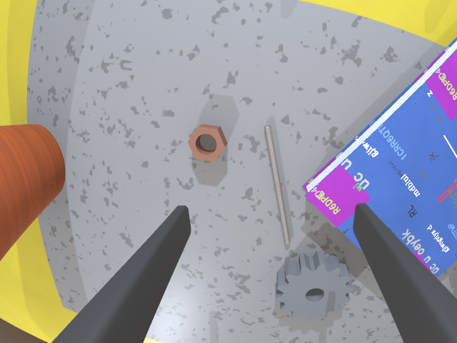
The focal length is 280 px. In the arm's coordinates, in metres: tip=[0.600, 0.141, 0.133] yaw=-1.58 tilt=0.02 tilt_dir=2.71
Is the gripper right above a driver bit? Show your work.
Driver bit: pixel (277, 183)
Spot straight below the gripper: (272, 176)
Offset right in the picture: about 0.003 m
Offset up in the picture: about -0.003 m
Picture right, in the arm's axes = (cos(yaw), sin(yaw)) = (cos(-1.58), sin(-1.58)) = (-0.009, -1.000)
Picture up, in the arm's axes = (-sin(yaw), cos(yaw)) = (1.000, -0.009)
Move = offset right * picture right + offset up * picture up = 0.003 * (-0.009, -1.000) + (-0.003) * (1.000, -0.009) = (-0.003, -0.003) m
Target = tip + move = (0.600, 0.141) + (-0.003, -0.003) = (0.597, 0.138) m
Length of the move = sqrt((-0.003)^2 + (-0.003)^2) = 0.004 m
Lined up (within 0.02 m)? 0.004 < 0.02, so yes
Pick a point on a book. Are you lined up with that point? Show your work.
Book: pixel (435, 147)
Spot straight below the gripper: (272, 176)
Offset right in the picture: about 0.100 m
Offset up in the picture: about 0.023 m
Picture right, in the arm's axes = (cos(yaw), sin(yaw)) = (cos(-1.58), sin(-1.58)) = (-0.009, -1.000)
Picture up, in the arm's axes = (-sin(yaw), cos(yaw)) = (1.000, -0.009)
Move = offset right * picture right + offset up * picture up = 0.100 * (-0.009, -1.000) + 0.023 * (1.000, -0.009) = (0.022, -0.100) m
Target = tip + move = (0.600, 0.141) + (0.022, -0.100) = (0.622, 0.041) m
Length of the move = sqrt(0.022^2 + (-0.100)^2) = 0.102 m
Lined up (within 0.02 m)? 0.102 >= 0.02, so no
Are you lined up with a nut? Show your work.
Nut: pixel (199, 148)
Spot straight below the gripper: (272, 176)
Offset right in the picture: about -0.042 m
Offset up in the picture: about 0.021 m
Picture right, in the arm's axes = (cos(yaw), sin(yaw)) = (cos(-1.58), sin(-1.58)) = (-0.009, -1.000)
Picture up, in the arm's axes = (-sin(yaw), cos(yaw)) = (1.000, -0.009)
Move = offset right * picture right + offset up * picture up = -0.042 * (-0.009, -1.000) + 0.021 * (1.000, -0.009) = (0.021, 0.042) m
Target = tip + move = (0.600, 0.141) + (0.021, 0.042) = (0.621, 0.183) m
Length of the move = sqrt(0.021^2 + 0.042^2) = 0.047 m
Lined up (within 0.02 m)? 0.047 >= 0.02, so no
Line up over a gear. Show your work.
Gear: pixel (309, 279)
Spot straight below the gripper: (272, 176)
Offset right in the picture: about 0.025 m
Offset up in the picture: about -0.068 m
Picture right, in the arm's axes = (cos(yaw), sin(yaw)) = (cos(-1.58), sin(-1.58)) = (-0.009, -1.000)
Picture up, in the arm's axes = (-sin(yaw), cos(yaw)) = (1.000, -0.009)
Move = offset right * picture right + offset up * picture up = 0.025 * (-0.009, -1.000) + (-0.068) * (1.000, -0.009) = (-0.068, -0.024) m
Target = tip + move = (0.600, 0.141) + (-0.068, -0.024) = (0.532, 0.117) m
Length of the move = sqrt((-0.068)^2 + (-0.024)^2) = 0.072 m
Lined up before moving (within 0.02 m)? 0.072 >= 0.02, so no
